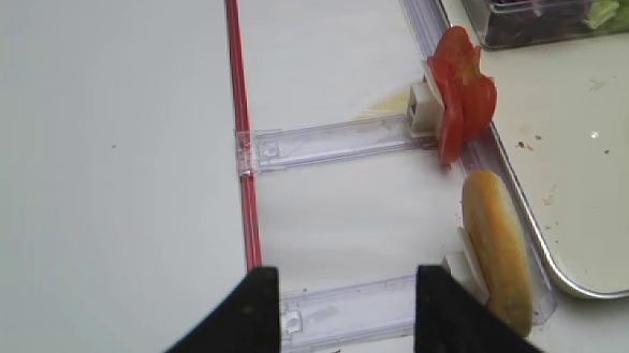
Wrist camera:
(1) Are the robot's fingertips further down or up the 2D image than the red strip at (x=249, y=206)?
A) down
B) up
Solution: A)
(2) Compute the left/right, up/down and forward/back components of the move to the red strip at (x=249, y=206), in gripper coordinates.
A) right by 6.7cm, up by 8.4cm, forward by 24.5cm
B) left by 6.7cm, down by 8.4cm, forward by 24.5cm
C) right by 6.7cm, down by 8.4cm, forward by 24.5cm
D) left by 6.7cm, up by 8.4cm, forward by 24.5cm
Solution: B)
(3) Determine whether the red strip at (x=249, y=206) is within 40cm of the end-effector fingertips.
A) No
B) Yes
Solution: B)
